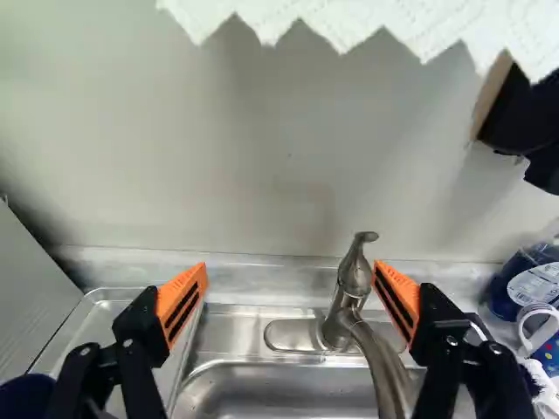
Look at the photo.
Input: From this vantage point, how far off is the surface at <278, 334>?
1: 25.1 centimeters 2: 38.2 centimeters
Output: 2
Input: Which is closer: the surface at <168, 113>, the surface at <72, 286>?
1: the surface at <72, 286> 2: the surface at <168, 113>
Output: 2
Input: Estimate how far the surface at <168, 113> lies from the surface at <492, 112> in the physical scene.
1: 136.5 centimeters 2: 74.1 centimeters 3: 40.2 centimeters
Output: 3
Input: the depth at the surface at <200, 199>?
1: 100.8 centimeters 2: 48.6 centimeters 3: 33.8 centimeters 4: 70.0 centimeters
Output: 3
